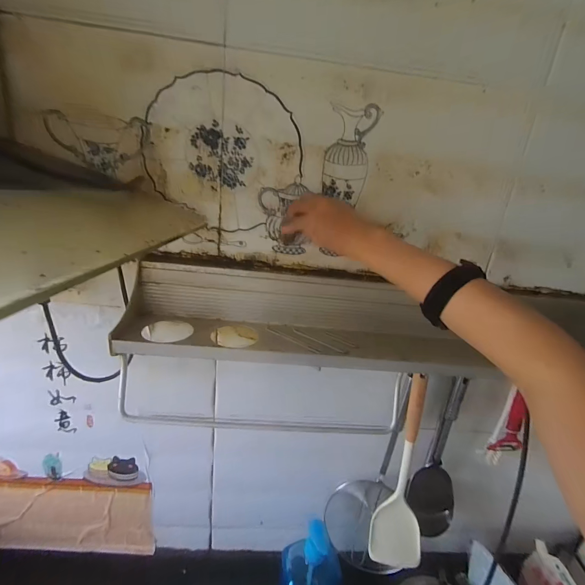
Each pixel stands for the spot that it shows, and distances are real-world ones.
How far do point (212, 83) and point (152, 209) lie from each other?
19.1 cm

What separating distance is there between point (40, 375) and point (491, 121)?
0.849 meters

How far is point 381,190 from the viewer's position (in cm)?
46.3

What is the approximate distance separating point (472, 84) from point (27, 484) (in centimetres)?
109.1

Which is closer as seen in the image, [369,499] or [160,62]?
[160,62]

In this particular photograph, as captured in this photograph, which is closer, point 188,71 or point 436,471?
point 188,71

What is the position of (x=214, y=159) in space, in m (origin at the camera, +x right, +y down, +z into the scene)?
(-0.113, -0.193, 0.436)

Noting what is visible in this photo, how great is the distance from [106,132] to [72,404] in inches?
19.06

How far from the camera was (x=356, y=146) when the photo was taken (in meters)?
0.443

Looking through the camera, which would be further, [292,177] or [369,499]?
[369,499]

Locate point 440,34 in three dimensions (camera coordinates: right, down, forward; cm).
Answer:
(19.5, -34.0, 39.4)

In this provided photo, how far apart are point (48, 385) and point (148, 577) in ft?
1.895

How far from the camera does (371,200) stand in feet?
1.527

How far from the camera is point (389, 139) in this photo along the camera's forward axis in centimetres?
44.2

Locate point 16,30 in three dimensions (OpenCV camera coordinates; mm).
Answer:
(-347, -329, 376)

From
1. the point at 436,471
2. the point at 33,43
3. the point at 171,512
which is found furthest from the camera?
the point at 171,512

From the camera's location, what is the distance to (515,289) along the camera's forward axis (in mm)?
533

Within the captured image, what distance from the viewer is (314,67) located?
1.333ft

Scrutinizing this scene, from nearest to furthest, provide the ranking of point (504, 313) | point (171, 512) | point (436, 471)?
point (504, 313), point (436, 471), point (171, 512)

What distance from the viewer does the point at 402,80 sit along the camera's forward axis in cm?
41.5

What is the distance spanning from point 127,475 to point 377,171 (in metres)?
0.763

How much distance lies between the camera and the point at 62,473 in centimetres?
61.3

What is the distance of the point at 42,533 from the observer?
25.79 inches
